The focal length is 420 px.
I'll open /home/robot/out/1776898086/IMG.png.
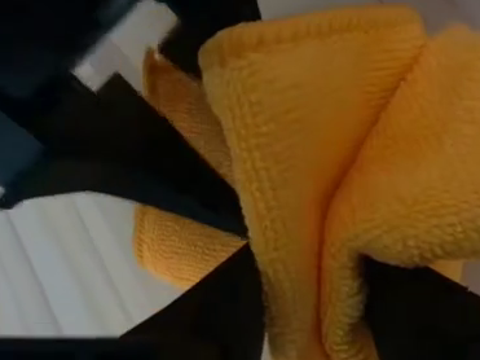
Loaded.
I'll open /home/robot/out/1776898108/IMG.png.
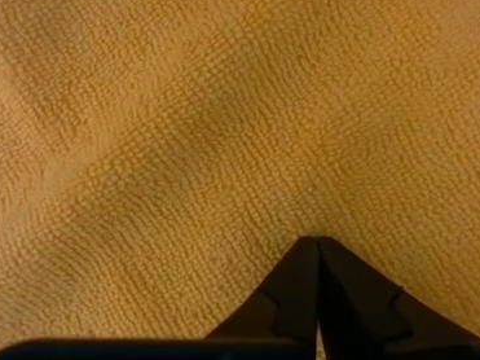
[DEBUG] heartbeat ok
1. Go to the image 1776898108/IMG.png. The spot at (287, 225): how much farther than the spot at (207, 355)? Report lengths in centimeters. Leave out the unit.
7.3
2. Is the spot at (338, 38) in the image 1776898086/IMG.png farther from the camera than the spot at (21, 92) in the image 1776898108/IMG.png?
nope
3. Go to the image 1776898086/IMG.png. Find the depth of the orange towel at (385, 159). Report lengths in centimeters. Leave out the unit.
9.1
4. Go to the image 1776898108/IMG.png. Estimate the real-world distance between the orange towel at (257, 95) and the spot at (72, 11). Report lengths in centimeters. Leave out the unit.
5.8
